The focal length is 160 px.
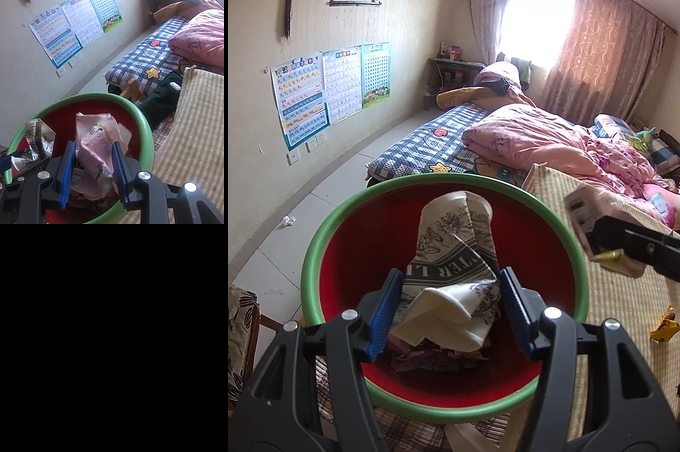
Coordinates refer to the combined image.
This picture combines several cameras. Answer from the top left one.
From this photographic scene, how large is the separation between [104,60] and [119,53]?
27.8 cm

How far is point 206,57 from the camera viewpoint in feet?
2.239

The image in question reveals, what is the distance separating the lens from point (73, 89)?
66.47 inches

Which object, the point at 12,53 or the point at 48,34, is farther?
the point at 48,34

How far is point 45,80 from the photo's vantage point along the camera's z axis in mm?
1401

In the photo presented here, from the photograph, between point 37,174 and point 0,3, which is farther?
point 0,3

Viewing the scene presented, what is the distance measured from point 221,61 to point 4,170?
89.4cm

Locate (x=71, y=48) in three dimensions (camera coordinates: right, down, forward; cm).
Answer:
(-40.7, -66.3, 147.9)

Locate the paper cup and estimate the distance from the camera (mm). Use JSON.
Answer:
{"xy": [39, 137], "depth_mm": 165}

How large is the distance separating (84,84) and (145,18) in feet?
5.019

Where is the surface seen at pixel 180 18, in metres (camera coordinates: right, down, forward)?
(0.695, -0.872, 1.199)

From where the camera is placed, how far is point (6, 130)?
1.256 metres

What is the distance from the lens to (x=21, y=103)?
130.0cm

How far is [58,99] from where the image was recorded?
1597 mm

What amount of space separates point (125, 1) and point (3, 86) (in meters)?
1.875

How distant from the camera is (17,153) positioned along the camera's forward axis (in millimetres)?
178

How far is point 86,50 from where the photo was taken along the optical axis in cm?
162.6

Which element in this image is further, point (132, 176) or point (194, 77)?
point (194, 77)
